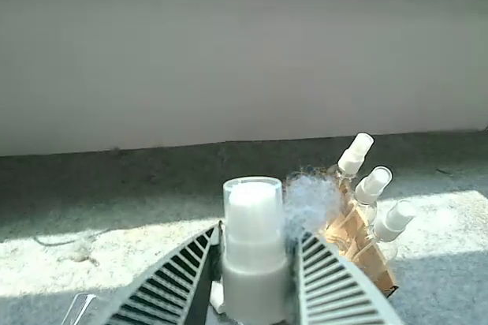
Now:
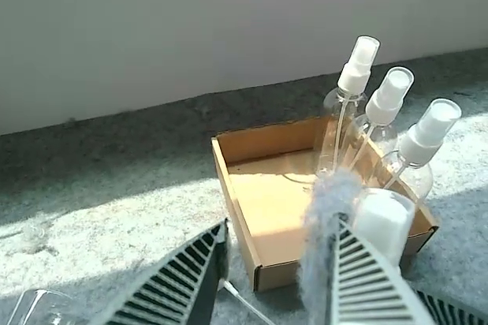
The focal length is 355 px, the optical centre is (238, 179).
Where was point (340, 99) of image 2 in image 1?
[338, 175]
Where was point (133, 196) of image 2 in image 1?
[161, 224]
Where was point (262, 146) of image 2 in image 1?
hidden
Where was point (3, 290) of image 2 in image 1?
[54, 289]
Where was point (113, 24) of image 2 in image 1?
[165, 83]
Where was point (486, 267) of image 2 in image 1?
[434, 324]
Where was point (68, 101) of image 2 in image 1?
[116, 135]
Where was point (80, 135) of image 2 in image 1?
[121, 163]
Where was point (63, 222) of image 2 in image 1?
[104, 238]
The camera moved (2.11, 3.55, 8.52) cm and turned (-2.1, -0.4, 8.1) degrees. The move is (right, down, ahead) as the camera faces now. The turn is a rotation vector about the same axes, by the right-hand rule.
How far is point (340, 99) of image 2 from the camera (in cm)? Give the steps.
Same point in image 1: (338, 175)
Lens distortion: small
With the camera's turn undone = (338, 175) rotated by (2.1, 0.4, -8.1) degrees = (338, 148)
Parallax in y = 148 - 99 = 49 px
Pixels from centre = 148 - 179 = -31 px
Depth = (focal length * move down - pixels from centre * move ahead) / parallax = (355 * 3.55 - (-31) * 8.52) / 49 = (1260.25 - (-264.12)) / 49 = 1524.37 / 49 = 31.1 cm
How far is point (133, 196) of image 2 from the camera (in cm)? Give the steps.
Same point in image 1: (161, 224)
Lens distortion: small
With the camera's turn undone = (161, 224) rotated by (2.1, 0.4, -8.1) degrees = (170, 221)
Parallax in x = 170 - 133 = 37 px
Pixels from centre = 170 - 238 = -68 px
Depth = (focal length * move right - pixels from centre * move ahead) / parallax = (355 * 2.11 - (-68) * 8.52) / 37 = (749.05 - (-579.36)) / 37 = 1328.41 / 37 = 35.9 cm
